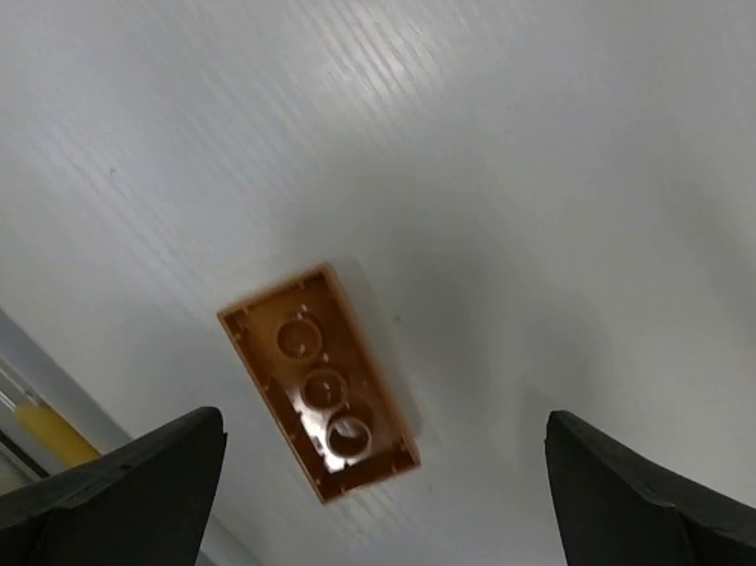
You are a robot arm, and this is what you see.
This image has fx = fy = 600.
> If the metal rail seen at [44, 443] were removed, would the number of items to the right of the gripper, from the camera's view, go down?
no
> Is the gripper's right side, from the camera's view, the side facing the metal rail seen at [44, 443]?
no
